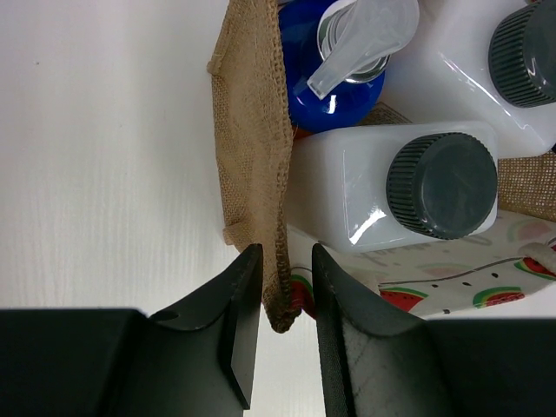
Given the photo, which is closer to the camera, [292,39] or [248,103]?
[292,39]

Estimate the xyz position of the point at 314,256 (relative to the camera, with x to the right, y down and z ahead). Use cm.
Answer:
(1.2, 1.8, 13.0)

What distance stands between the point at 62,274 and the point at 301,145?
8.32 inches

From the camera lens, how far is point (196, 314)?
74mm

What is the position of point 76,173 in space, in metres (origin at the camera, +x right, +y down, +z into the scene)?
(-0.146, -0.025, 0.238)

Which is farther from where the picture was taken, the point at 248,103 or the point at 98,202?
the point at 98,202

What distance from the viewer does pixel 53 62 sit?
0.228 m

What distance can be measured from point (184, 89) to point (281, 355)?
232 millimetres

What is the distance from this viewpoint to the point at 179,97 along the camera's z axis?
25.1 cm

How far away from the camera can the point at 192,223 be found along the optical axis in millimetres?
262

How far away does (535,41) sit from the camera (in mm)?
114

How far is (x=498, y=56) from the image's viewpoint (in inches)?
4.73

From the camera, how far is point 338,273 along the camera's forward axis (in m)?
0.107

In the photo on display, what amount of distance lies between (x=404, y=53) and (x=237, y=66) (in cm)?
9.2

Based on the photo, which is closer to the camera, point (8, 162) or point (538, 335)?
point (538, 335)

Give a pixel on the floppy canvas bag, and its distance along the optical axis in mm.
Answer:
(252, 130), 167 mm

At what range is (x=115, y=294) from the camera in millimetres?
253
